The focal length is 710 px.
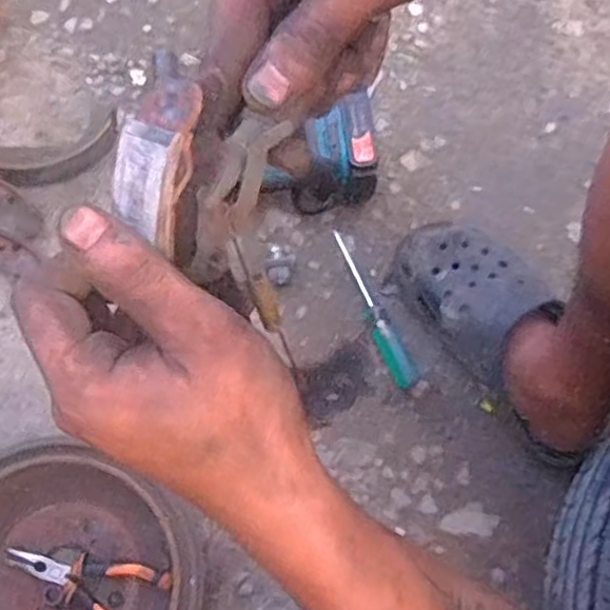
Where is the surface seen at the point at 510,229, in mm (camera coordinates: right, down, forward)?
(213, -78, 774)

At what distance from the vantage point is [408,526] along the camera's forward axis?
0.670m

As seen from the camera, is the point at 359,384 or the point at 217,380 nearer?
the point at 217,380

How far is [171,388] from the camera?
22.1 cm

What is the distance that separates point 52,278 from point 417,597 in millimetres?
177

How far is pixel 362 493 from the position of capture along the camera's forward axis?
2.208 ft

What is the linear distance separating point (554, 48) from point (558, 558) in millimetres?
557

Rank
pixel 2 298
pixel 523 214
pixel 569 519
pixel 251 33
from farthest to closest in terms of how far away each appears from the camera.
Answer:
pixel 523 214, pixel 2 298, pixel 569 519, pixel 251 33

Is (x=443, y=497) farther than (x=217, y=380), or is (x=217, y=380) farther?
(x=443, y=497)

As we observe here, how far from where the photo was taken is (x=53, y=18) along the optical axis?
32.27 inches

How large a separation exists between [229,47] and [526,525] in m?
0.568

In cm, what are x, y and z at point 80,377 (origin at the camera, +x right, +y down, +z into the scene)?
(-7.1, 2.3, 21.9)

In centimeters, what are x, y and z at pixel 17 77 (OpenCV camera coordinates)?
(-32.1, -25.3, 78.6)

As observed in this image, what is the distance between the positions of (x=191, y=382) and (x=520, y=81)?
72.0cm

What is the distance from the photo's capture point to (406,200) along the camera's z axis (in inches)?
30.67

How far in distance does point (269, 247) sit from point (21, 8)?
41.3cm

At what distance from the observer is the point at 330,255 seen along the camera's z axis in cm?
75.4

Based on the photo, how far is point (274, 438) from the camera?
238 millimetres

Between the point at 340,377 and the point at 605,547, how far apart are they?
0.273m

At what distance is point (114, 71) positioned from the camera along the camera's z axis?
2.627 ft

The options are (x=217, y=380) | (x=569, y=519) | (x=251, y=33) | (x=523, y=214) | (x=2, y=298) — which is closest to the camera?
(x=217, y=380)

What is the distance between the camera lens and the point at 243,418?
23.0 centimetres

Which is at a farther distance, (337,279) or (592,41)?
(592,41)
